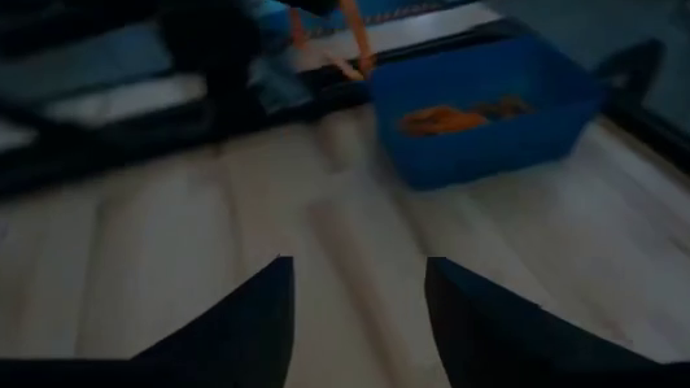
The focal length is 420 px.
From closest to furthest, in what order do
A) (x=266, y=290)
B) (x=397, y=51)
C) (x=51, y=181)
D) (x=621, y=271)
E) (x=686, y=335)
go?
(x=266, y=290) → (x=686, y=335) → (x=621, y=271) → (x=51, y=181) → (x=397, y=51)

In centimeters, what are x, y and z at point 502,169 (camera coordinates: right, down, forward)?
(14.3, -2.2, 39.2)

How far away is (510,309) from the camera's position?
3.00 inches

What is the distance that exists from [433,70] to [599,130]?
6.88 inches

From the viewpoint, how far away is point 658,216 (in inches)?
13.78

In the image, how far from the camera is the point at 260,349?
0.07 meters

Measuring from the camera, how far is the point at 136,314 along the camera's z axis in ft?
1.05

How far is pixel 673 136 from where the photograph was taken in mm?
398

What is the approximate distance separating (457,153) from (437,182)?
0.03 meters

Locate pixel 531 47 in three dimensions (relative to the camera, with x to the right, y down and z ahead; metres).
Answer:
(0.188, -0.149, 0.439)

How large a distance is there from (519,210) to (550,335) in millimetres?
321

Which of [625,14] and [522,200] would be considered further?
[625,14]

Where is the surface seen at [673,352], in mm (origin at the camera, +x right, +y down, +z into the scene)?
(207, 100, 273)

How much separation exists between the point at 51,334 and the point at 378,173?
307 millimetres

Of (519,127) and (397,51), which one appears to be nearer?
(519,127)

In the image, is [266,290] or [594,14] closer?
[266,290]

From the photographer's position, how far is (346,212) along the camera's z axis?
38.0 cm

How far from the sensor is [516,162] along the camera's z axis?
39.1 centimetres

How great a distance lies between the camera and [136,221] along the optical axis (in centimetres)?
39.3

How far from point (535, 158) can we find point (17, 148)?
0.55m

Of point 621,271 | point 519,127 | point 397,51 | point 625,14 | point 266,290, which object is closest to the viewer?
point 266,290

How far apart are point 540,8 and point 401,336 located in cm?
275.6

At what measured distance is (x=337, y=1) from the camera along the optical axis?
0.754 ft
